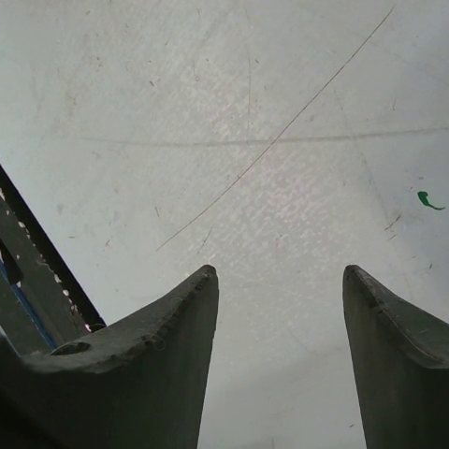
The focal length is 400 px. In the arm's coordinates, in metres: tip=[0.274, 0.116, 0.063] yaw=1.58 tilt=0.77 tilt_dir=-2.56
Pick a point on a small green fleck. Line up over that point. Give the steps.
Small green fleck: pixel (421, 194)
Going straight down, the gripper lands at: (335, 233)
Error right in the picture ≈ 0.039 m
Error up in the picture ≈ 0.024 m
Picture right, in the arm's axes = (cos(yaw), sin(yaw)) = (cos(1.58), sin(1.58)) = (-0.009, 1.000)
Picture up, in the arm's axes = (-sin(yaw), cos(yaw)) = (-1.000, -0.009)
Move = error right × picture right + error up × picture up = 0.039 × (-0.009, 1.000) + 0.024 × (-1.000, -0.009) = (-0.024, 0.039) m
Target = tip + move = (0.274, 0.116) + (-0.024, 0.039) = (0.250, 0.155) m
Length of the move = √((-0.024)² + 0.039²) = 0.046 m
Lined up to begin with (within 0.02 m)? 0.046 ≥ 0.02, so no
